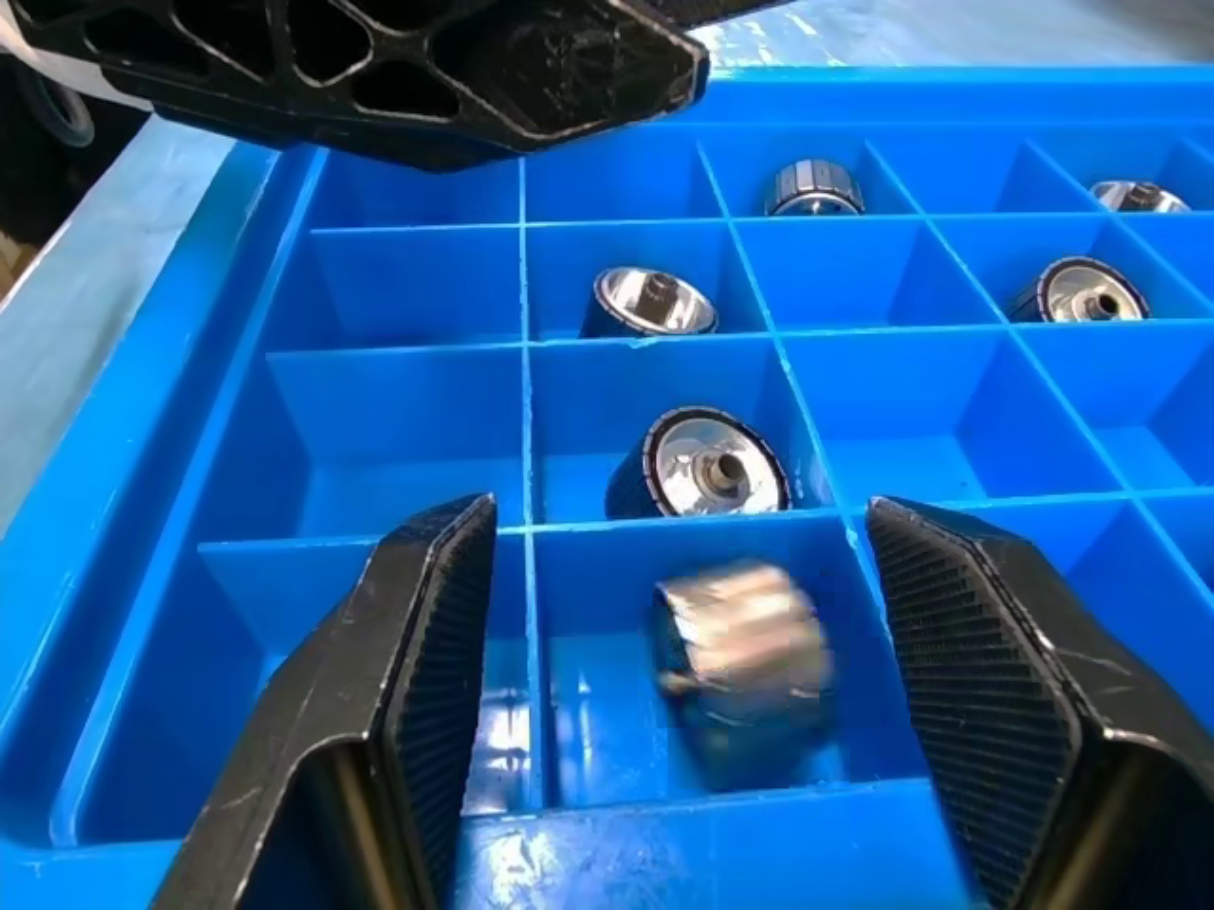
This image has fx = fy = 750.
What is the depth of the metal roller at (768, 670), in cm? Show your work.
Physical size ≈ 2.7 cm
Edges: (666, 697), (830, 655)
Apparent size = √((830 − 666)² + (697 − 655)²) = 169 px
Depth = focal length × physical size / apparent size = 750 × 2.7 / 169 = 12.0 cm
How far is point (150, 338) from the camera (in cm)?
12.3
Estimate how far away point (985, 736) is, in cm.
7.1
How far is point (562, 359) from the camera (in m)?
0.15
